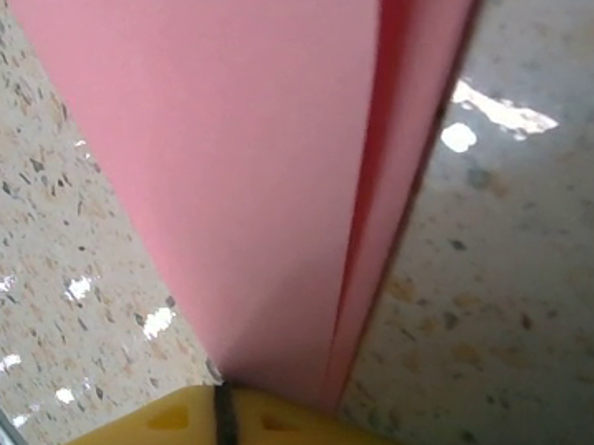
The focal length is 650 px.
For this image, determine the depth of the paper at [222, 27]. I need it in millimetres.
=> 63
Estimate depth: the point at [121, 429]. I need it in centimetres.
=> 7.6
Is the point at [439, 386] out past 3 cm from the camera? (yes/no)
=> Yes
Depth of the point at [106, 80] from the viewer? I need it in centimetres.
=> 8.1
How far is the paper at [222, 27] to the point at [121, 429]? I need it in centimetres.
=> 4.8
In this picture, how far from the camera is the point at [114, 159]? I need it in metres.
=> 0.087
